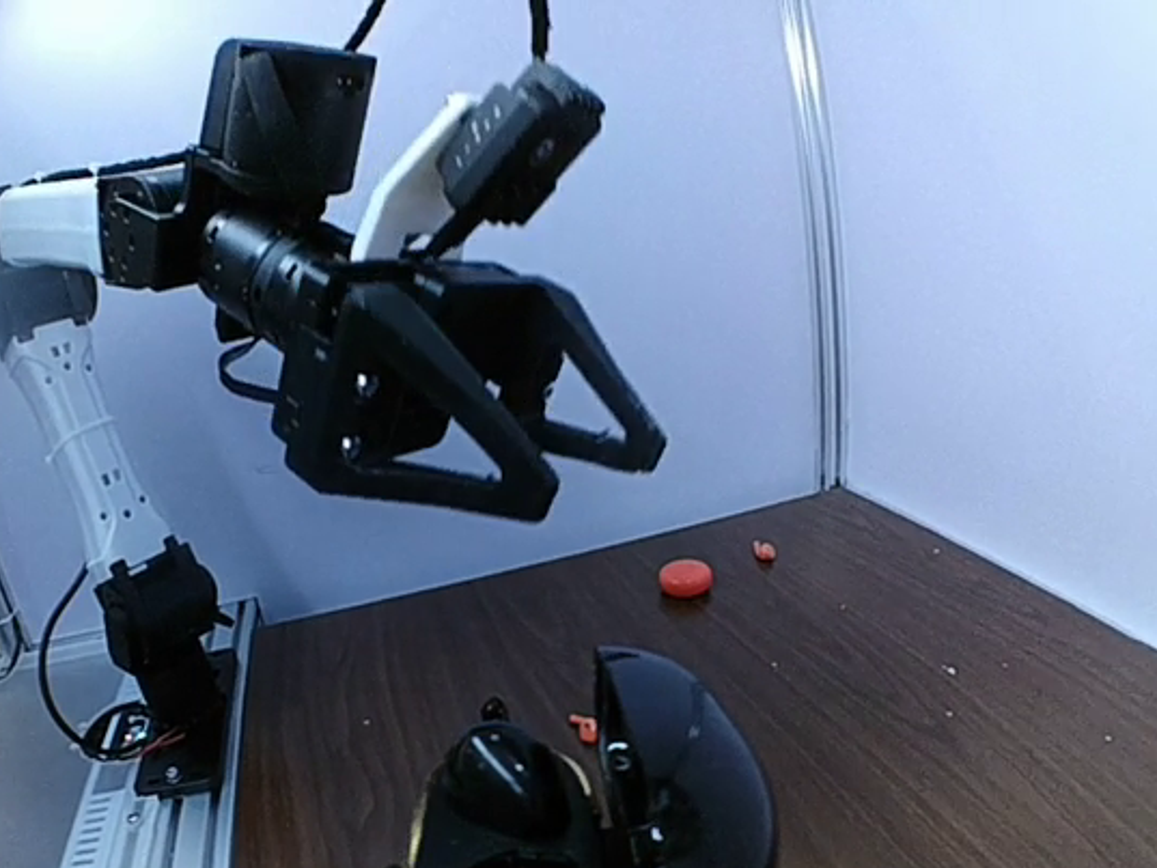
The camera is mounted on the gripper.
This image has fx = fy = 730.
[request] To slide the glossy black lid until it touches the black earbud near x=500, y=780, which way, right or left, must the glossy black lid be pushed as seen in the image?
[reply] left
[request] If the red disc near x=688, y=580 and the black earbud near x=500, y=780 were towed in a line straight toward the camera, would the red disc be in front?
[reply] no
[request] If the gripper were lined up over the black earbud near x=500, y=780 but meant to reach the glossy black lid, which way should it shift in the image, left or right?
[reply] right
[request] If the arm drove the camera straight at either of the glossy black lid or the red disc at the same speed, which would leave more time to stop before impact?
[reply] the red disc
